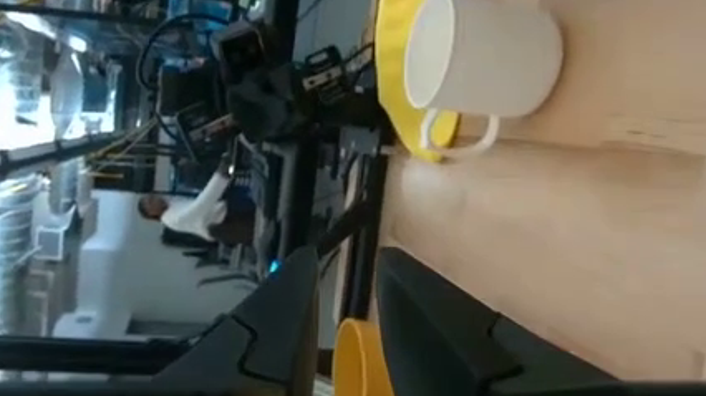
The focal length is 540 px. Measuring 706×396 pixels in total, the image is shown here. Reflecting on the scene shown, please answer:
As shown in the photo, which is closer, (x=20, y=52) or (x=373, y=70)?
(x=373, y=70)

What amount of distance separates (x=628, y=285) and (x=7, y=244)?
4.479 metres

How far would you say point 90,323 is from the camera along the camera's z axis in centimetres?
468.7

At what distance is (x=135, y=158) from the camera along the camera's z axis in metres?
4.660

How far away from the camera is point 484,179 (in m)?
0.485

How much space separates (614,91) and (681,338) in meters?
0.147

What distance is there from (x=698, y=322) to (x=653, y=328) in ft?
0.090

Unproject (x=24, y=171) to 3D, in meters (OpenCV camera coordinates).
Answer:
(-2.048, -0.163, 3.126)

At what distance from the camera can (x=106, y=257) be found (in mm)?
4734

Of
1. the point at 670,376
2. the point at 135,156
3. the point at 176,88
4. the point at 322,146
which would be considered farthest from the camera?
the point at 135,156

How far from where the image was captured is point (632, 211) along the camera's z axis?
1.058 ft

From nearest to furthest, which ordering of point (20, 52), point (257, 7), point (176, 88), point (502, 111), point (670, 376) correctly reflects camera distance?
point (670, 376) < point (502, 111) < point (176, 88) < point (257, 7) < point (20, 52)

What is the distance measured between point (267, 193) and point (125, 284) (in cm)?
411.0

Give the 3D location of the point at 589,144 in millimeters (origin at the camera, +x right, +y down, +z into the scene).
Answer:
(151, -35, 360)

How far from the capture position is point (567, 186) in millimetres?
378

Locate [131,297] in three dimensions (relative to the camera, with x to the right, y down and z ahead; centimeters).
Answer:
(-205.6, 92.1, 481.1)

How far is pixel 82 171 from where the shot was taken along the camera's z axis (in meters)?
4.428

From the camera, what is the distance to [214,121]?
1.791ft

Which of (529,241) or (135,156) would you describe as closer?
(529,241)

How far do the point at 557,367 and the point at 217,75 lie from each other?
0.568 m

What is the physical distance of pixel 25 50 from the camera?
364.7 cm

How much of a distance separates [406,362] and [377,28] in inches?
21.80

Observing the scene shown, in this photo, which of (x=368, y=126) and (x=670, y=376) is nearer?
(x=670, y=376)
